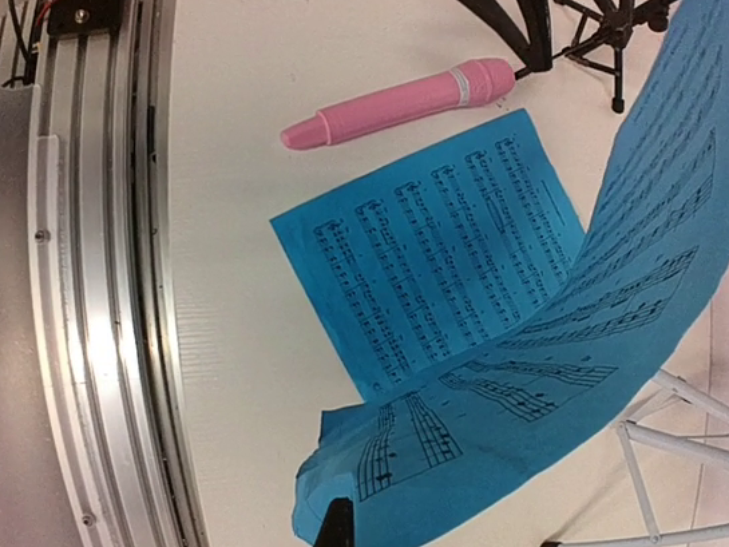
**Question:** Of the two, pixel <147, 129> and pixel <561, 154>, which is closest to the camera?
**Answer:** Pixel <147, 129>.

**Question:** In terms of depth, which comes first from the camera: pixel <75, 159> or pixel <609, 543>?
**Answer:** Pixel <75, 159>.

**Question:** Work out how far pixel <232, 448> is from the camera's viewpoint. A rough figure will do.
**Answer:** 363 mm.

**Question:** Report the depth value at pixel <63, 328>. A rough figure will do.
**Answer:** 314 mm.

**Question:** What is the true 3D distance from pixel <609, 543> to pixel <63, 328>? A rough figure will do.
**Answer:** 560 mm.

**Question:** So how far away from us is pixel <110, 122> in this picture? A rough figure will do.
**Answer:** 335 mm.

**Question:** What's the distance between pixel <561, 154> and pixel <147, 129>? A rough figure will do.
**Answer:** 421 mm.

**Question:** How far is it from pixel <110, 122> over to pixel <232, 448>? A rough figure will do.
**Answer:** 297 mm.

